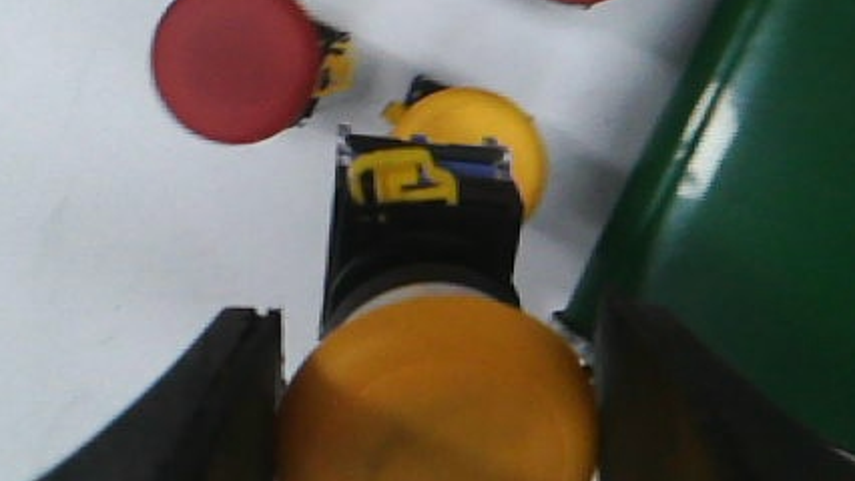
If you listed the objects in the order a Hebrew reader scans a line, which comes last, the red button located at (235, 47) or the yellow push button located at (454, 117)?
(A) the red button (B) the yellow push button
A
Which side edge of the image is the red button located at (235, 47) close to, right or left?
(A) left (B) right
A
